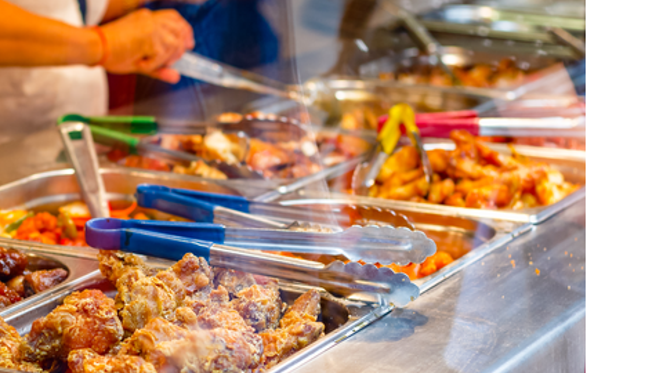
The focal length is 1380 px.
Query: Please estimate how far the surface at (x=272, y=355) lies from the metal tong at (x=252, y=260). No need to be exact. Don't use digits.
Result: fifteen centimetres
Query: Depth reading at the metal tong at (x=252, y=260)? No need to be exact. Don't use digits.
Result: one hundred twenty centimetres
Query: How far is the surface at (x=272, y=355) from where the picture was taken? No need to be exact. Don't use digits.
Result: one hundred six centimetres
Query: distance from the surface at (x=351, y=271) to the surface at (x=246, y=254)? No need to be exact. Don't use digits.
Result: nine centimetres
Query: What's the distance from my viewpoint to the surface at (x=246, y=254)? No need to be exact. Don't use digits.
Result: one hundred nineteen centimetres
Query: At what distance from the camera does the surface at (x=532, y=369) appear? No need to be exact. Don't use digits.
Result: one hundred ten centimetres
